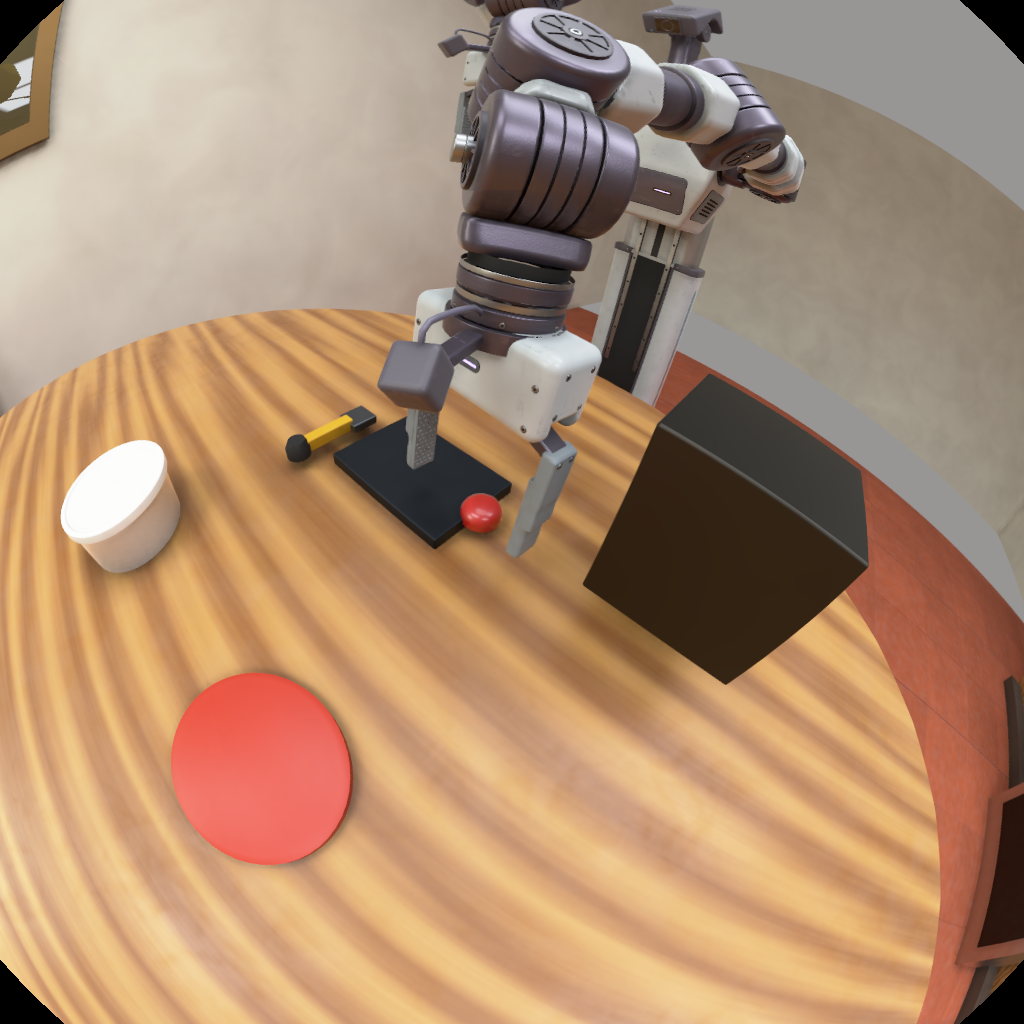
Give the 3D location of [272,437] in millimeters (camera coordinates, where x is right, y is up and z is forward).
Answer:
(-265, 82, 395)

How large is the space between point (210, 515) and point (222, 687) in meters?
0.178

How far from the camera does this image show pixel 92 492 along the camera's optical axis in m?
0.230

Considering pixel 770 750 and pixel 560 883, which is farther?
pixel 770 750

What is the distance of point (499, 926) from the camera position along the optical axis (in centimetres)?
14.7

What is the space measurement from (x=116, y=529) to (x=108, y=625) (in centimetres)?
8.4

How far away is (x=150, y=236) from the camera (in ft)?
2.417

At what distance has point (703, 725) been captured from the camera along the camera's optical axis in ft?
0.824

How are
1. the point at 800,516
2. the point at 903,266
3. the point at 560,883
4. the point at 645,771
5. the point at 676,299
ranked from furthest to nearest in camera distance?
the point at 903,266 > the point at 676,299 > the point at 645,771 > the point at 560,883 > the point at 800,516

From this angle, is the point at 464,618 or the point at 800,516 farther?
the point at 464,618

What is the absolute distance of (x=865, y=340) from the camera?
9.409ft

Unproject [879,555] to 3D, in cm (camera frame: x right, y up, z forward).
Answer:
(202.7, -24.0, 161.1)

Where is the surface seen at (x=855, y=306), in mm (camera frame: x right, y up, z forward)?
(3513, 2102, 2767)

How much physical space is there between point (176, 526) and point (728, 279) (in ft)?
16.252

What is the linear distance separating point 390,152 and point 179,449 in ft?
5.561

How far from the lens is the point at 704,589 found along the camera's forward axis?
0.200 meters

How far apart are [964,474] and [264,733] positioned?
18.903ft

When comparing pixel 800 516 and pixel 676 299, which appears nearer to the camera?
pixel 800 516

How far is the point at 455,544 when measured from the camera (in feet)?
1.104

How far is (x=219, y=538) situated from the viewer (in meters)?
0.297

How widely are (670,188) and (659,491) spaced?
25.12 inches

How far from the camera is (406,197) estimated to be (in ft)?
4.732

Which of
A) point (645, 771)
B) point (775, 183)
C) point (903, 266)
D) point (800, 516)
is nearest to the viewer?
point (800, 516)
